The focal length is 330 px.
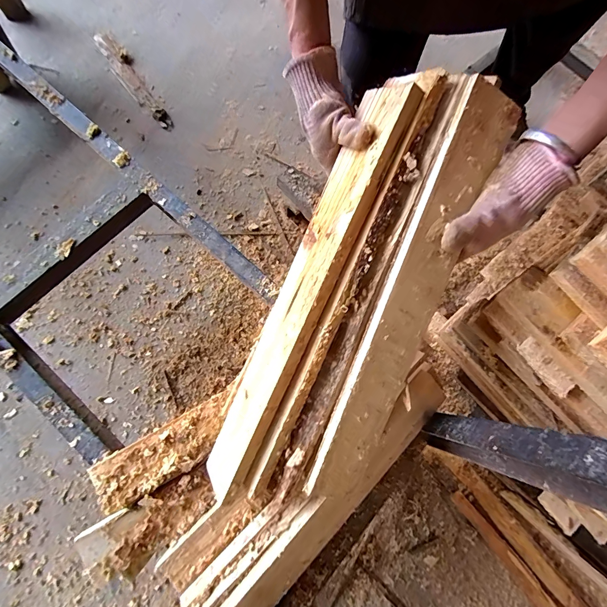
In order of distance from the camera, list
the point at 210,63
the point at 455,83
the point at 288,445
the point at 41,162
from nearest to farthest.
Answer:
the point at 455,83 → the point at 288,445 → the point at 41,162 → the point at 210,63

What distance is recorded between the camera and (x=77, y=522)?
0.69 m

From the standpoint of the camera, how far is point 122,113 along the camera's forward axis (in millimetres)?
949

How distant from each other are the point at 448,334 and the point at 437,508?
429 mm

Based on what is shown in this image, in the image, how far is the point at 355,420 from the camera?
1.318 ft

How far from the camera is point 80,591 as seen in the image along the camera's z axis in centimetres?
65.6

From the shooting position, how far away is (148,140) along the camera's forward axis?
933 millimetres

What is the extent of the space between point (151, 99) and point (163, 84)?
73 millimetres

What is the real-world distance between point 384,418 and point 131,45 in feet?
4.23

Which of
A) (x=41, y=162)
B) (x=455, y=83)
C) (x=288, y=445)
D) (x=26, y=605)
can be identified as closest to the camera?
(x=455, y=83)

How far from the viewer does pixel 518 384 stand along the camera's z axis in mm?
501

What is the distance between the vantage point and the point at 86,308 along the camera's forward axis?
0.80 metres

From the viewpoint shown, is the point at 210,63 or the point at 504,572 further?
the point at 210,63

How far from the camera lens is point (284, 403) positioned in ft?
1.34

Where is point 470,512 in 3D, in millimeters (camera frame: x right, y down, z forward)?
(355, 443, 704)

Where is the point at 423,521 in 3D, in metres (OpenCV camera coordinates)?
(0.257, 0.467, 0.711)

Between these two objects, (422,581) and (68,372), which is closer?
(422,581)

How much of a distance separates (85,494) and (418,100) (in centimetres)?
91.5

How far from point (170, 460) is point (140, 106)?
3.182 feet

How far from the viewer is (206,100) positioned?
0.98m

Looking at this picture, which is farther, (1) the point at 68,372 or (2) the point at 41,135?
(2) the point at 41,135

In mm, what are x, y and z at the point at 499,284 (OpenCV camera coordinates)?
(408, -41, 692)

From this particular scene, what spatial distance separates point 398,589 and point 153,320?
0.79 meters
